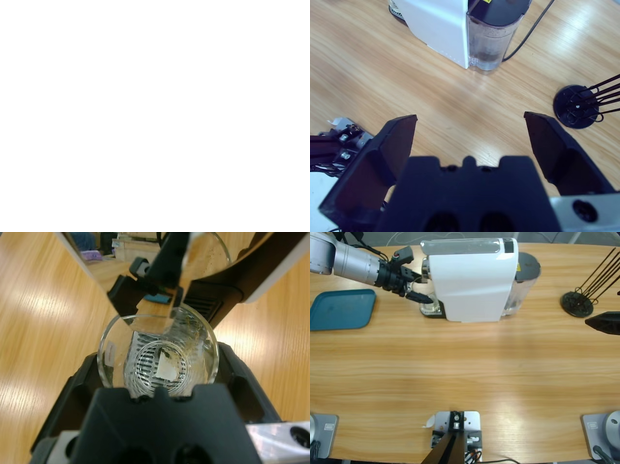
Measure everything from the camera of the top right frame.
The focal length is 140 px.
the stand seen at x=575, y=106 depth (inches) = 14
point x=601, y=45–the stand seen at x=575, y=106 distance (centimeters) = 20
